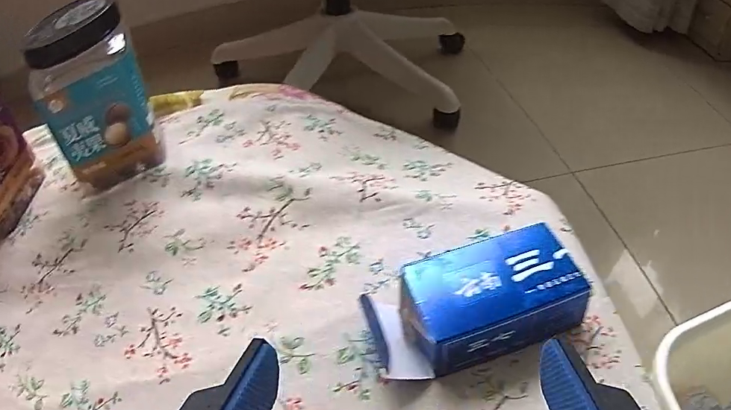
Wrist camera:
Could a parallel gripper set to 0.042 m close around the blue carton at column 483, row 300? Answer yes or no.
No.
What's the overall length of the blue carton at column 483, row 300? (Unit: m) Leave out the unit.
0.115
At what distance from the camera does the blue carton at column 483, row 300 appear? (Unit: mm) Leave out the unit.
259
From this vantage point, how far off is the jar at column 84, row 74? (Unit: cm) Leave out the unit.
28.0
